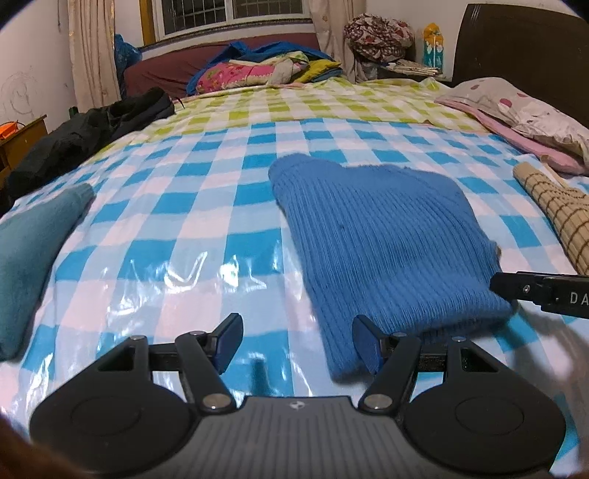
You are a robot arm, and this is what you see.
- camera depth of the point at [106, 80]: 118.9 centimeters.
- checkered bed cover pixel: [206, 228]
